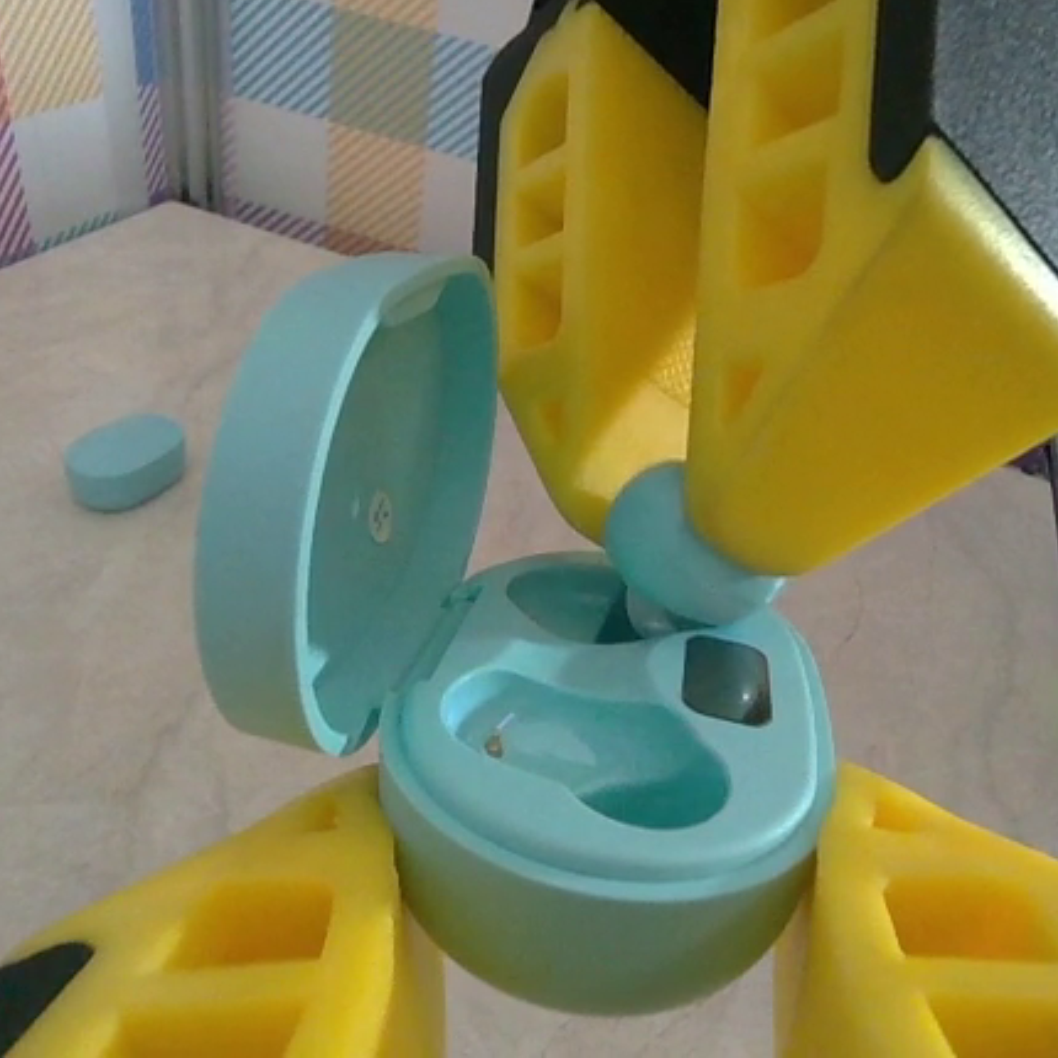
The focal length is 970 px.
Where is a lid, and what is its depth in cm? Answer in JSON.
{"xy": [350, 456], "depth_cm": 8.9}
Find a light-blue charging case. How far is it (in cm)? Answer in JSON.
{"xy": [584, 823], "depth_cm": 6.9}
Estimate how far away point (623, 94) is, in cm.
11.1
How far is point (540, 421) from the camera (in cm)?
11.0
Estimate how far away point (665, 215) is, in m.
0.113
